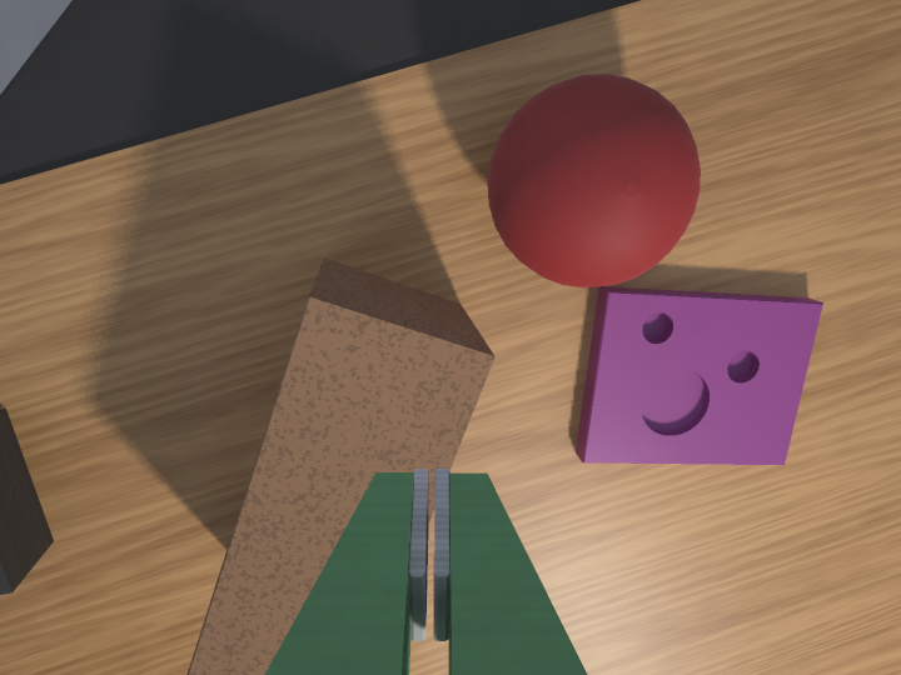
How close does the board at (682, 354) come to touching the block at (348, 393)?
4.7 cm
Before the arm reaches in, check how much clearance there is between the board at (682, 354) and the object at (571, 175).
1.5 cm
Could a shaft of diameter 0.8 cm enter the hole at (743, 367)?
Yep
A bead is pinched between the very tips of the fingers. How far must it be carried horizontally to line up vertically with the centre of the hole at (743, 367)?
12.0 cm
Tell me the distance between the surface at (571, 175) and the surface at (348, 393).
7.4 cm
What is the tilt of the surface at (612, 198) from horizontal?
9 deg
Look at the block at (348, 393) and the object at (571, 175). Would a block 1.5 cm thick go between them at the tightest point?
Yep
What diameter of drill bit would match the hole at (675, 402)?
2.5 cm
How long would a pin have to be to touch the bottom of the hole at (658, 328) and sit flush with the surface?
0.5 cm
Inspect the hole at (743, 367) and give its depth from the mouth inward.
0.5 cm
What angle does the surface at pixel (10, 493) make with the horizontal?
90 deg
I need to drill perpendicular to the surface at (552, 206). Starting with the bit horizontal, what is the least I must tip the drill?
53 deg
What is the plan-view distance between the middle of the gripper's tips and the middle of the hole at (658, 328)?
8.6 cm
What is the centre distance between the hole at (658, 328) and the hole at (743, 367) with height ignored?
3.6 cm
